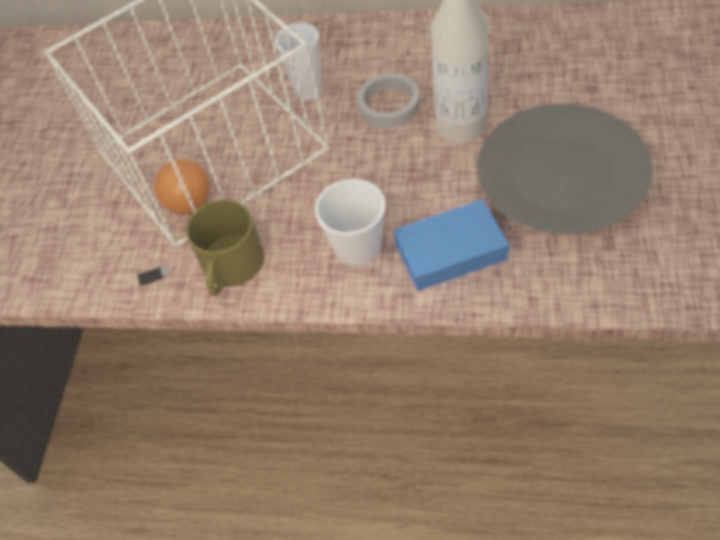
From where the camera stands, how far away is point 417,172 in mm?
1229

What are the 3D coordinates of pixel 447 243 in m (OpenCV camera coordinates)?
(0.116, -0.035, 1.108)

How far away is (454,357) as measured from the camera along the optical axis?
1847 mm

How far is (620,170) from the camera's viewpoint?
1178 millimetres

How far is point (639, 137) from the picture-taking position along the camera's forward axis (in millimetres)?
1190

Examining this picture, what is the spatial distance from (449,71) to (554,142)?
20.2cm

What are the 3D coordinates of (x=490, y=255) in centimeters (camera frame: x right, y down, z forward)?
(17.1, -1.9, 110.1)

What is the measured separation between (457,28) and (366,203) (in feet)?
0.840

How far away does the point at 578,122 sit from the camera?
4.036 feet

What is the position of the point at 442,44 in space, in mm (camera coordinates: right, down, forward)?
(108, -297, 1106)

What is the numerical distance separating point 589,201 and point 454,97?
23.6cm

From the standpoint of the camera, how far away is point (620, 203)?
113.9cm

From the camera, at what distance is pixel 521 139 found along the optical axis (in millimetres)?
1230

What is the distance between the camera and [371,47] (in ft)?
4.565

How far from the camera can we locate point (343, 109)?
131.8cm
